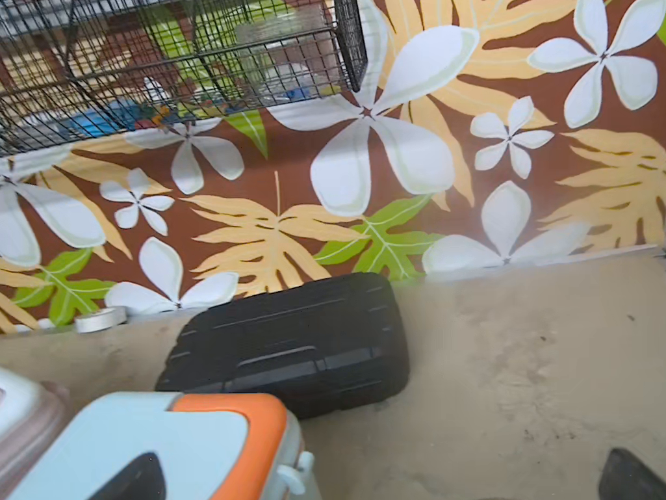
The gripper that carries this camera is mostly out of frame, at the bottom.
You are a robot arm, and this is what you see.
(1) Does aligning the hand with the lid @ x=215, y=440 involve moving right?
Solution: No
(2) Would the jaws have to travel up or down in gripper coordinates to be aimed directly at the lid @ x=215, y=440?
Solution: Down
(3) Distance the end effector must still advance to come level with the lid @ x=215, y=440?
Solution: 10.7 centimeters
